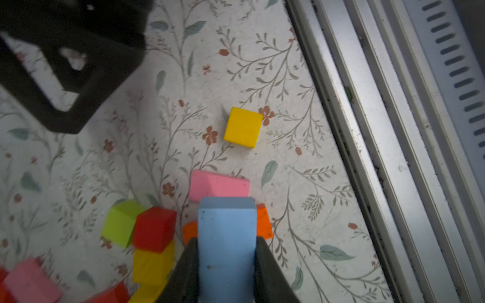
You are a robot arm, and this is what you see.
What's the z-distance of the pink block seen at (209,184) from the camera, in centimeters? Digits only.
16.8
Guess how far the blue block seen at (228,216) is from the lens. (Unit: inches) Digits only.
3.0
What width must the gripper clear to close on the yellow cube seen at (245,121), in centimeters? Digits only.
3.0
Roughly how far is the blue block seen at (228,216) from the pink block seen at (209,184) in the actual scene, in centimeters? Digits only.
9.3
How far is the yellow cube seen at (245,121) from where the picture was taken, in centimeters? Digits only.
15.8
